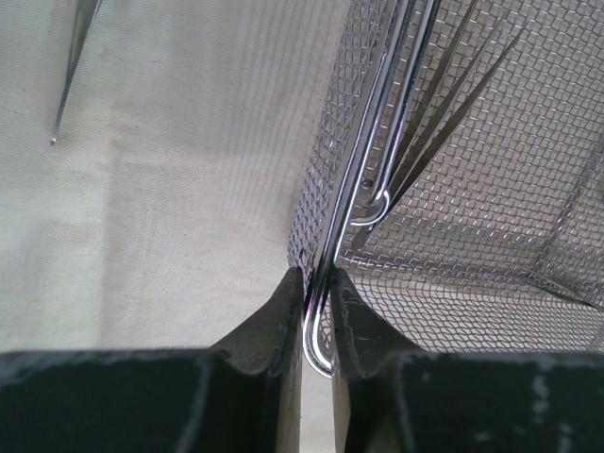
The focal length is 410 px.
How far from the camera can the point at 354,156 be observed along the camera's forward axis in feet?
0.397

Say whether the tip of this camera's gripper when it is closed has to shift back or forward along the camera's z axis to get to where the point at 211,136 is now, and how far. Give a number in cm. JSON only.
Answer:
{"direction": "forward", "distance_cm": 2.7}

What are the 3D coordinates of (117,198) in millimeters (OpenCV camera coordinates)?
(-80, -12, 179)

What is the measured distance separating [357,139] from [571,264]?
0.740 ft

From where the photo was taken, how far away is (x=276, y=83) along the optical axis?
17.3cm

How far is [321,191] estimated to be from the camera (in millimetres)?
162

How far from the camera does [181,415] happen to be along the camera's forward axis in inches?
1.23

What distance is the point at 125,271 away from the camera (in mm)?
193

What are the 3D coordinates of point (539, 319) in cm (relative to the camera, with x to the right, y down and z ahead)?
(16.5, 6.5, 27.2)

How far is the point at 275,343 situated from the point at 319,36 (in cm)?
13.6

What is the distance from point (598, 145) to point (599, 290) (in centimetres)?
11.7

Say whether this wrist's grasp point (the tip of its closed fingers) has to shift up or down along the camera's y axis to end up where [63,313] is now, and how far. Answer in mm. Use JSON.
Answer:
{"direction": "down", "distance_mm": 23}

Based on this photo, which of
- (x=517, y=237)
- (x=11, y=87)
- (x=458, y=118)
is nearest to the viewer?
(x=11, y=87)

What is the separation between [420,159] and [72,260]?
171mm

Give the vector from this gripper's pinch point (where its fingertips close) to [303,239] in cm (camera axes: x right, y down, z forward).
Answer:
(-0.5, -1.3, 2.1)

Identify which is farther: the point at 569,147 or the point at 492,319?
the point at 492,319

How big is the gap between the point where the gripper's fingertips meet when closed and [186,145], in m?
0.081

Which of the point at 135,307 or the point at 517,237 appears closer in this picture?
the point at 135,307

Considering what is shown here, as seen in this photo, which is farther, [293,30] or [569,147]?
[569,147]

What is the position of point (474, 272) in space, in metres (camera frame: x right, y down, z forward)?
(0.107, 0.028, 0.246)

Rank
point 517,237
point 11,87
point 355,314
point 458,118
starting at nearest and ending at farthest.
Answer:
point 355,314 → point 11,87 → point 458,118 → point 517,237

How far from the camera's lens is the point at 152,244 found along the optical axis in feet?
0.627

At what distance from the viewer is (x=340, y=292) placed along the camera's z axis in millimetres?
114

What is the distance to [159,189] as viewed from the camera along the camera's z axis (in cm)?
18.1

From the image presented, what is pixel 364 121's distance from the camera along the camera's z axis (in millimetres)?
117

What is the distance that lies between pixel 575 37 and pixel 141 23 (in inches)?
7.94

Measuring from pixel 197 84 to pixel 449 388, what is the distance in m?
0.162
